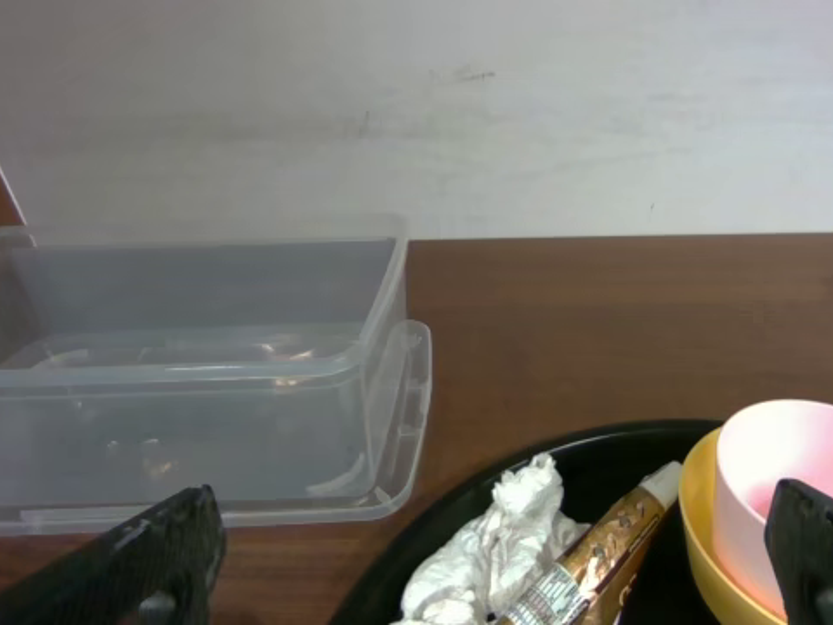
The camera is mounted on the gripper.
Based on this wrist cam shot, is the pink cup left of where the TCP is now? nope
Robot, how far forward along the gripper's axis is the shallow black tray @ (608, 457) from your fingertips? 18.1 centimeters
What's the left-right separation from the fingertips to the shallow black tray? 6.2 centimeters to the right
Is the pink cup still farther away than 20 centimeters along the line the tool tip is pointing? nope
